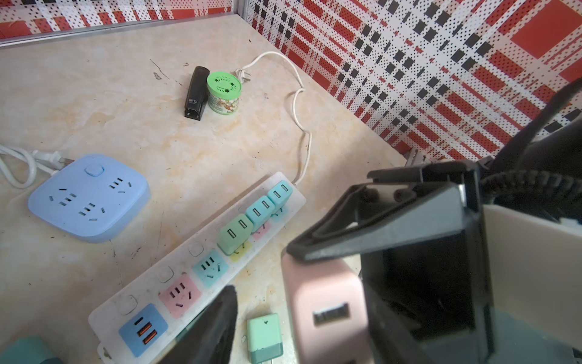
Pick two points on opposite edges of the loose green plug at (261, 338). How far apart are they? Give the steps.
Physical span ≈ 4.4 cm
Edges: (247, 341), (281, 336)
Apparent span = √((281 - 247)² + (341 - 336)²) = 34 px
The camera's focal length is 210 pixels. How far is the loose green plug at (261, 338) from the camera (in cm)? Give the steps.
Depth = focal length · physical span / apparent span = 210 · 4.4 / 34 = 27.2 cm
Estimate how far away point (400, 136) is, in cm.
66.3
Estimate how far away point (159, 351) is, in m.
0.219
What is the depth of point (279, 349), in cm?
25.8
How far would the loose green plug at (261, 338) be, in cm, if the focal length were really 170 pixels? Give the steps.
Depth = focal length · physical span / apparent span = 170 · 4.4 / 34 = 22.0 cm
